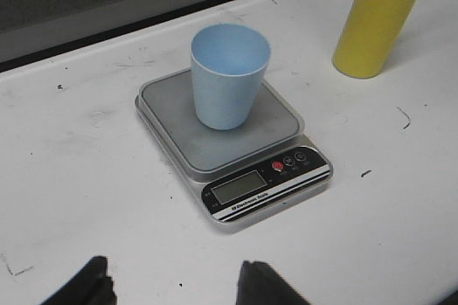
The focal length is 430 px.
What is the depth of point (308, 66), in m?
0.574
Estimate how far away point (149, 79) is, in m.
0.551
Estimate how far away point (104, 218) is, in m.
0.427
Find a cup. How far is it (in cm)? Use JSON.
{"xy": [231, 52], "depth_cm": 43.4}
